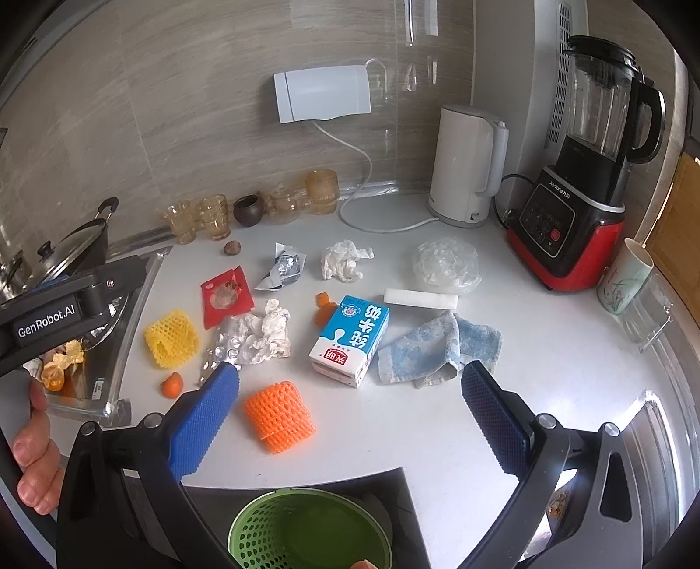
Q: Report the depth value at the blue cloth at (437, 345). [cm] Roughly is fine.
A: 33 cm
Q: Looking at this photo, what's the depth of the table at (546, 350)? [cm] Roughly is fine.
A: 33 cm
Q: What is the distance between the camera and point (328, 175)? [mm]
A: 555 mm
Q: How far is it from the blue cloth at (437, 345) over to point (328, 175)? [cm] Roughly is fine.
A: 42 cm
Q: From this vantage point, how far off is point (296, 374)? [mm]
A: 336 mm
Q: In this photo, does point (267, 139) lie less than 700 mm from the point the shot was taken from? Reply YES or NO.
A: YES
